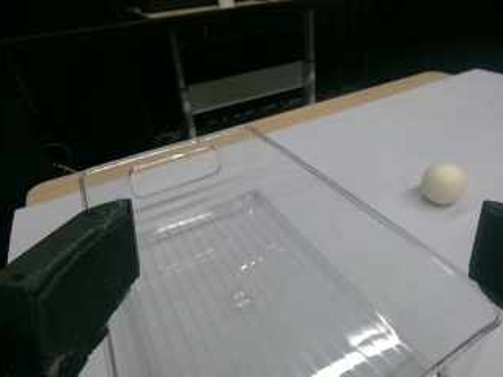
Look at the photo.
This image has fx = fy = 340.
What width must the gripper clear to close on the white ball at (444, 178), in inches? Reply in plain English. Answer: The width across the white ball at (444, 178) works out to 1.5 inches.
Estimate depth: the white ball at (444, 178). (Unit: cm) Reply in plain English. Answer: Measured from the camera, the white ball at (444, 178) is 31.4 centimetres away.
